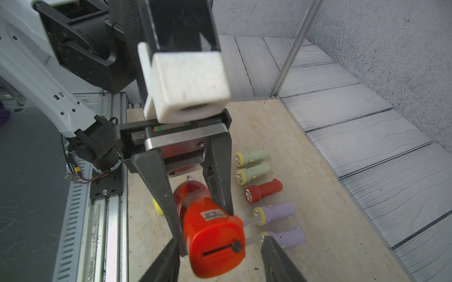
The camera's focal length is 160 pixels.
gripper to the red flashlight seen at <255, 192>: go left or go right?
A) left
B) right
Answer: B
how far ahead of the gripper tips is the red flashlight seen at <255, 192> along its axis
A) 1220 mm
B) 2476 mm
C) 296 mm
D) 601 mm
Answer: C
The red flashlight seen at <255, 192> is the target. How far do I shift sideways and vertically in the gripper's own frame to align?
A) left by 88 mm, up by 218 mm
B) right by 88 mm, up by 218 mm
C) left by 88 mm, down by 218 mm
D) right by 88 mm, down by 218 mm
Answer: D
